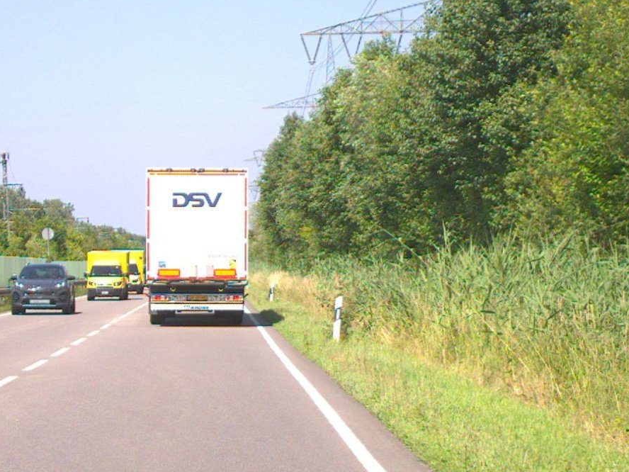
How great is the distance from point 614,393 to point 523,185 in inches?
986

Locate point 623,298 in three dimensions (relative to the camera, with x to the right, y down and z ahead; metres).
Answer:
(3.93, 0.79, 31.01)

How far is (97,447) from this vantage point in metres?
20.0

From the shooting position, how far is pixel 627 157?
3755 centimetres

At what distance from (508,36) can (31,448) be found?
30086mm

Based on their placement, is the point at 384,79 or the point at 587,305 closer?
the point at 587,305

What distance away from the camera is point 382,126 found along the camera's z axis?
242 feet

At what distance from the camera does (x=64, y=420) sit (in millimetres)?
23629

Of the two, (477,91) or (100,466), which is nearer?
(100,466)

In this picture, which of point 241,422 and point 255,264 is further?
point 255,264

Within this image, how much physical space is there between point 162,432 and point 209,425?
1.09 m

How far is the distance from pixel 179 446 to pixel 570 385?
7.61 metres

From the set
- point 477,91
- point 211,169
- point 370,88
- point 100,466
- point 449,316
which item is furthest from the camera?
point 370,88

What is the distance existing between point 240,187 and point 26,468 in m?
42.0

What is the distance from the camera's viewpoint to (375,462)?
18.8 m

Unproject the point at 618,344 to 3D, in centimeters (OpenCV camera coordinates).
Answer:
(316, 113, 2542)

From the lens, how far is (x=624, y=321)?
27.1 m

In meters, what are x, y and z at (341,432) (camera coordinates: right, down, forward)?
(0.24, 1.78, 22.14)

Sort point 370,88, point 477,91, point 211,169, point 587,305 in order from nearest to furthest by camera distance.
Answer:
1. point 587,305
2. point 477,91
3. point 211,169
4. point 370,88

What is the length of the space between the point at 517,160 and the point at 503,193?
714 centimetres

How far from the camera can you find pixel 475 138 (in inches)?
1948

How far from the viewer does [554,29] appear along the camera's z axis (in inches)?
1993

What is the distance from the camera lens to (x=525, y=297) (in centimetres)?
2890
